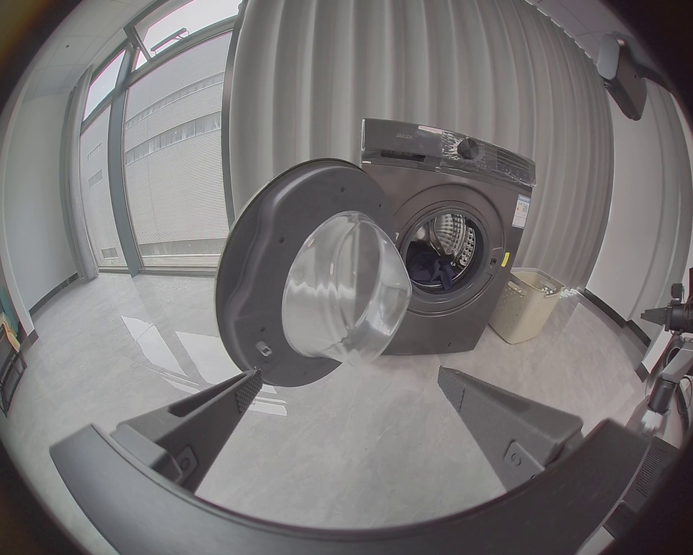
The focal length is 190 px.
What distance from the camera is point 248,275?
0.668ft

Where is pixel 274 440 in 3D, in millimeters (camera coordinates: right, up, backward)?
(-217, -504, -435)

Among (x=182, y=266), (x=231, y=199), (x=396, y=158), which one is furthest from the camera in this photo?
(x=182, y=266)

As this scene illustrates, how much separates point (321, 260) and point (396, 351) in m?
0.641

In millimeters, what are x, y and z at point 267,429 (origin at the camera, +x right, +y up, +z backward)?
(-248, -489, -465)

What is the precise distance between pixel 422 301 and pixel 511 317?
62.0 cm

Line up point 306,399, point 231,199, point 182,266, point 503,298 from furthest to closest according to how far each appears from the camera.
1. point 182,266
2. point 231,199
3. point 503,298
4. point 306,399

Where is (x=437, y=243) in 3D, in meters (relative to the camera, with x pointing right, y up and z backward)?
(0.418, 0.148, -0.792)

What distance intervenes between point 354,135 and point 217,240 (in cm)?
124.5

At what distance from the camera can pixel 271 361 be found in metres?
0.257

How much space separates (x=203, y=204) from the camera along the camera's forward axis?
3.742 ft

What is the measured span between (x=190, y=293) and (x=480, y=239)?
173.6 centimetres

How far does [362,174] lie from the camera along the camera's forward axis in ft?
0.990

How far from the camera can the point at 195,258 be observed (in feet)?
4.604

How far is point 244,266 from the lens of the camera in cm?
20.4

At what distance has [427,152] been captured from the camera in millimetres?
409

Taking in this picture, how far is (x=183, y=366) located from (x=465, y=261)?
1.272 m

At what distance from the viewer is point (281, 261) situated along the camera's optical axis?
22.6 centimetres

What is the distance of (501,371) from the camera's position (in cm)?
63.7

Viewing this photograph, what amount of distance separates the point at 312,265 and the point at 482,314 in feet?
2.448

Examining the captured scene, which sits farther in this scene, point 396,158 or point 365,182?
point 396,158

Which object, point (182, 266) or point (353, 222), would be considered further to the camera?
point (182, 266)

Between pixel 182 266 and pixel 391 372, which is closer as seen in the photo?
pixel 391 372
